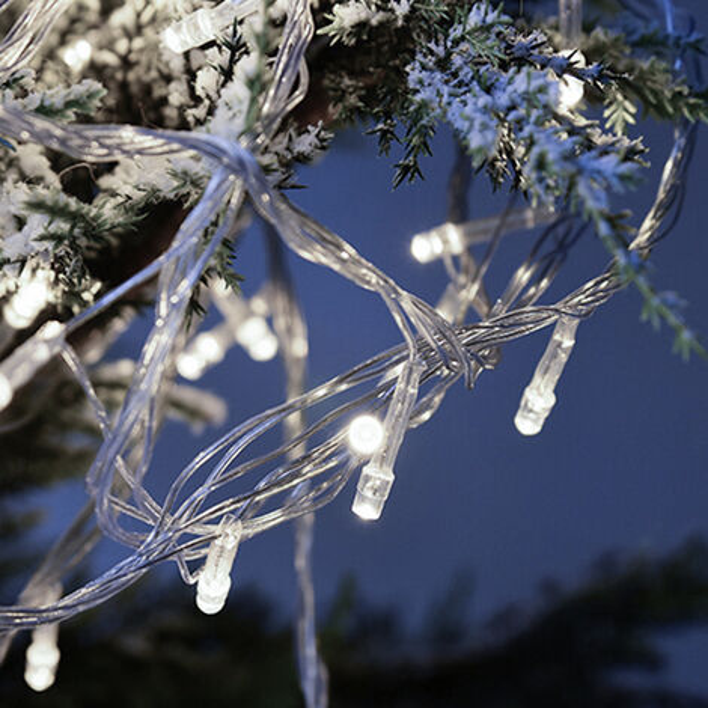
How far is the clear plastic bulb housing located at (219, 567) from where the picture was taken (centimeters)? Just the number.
20.5
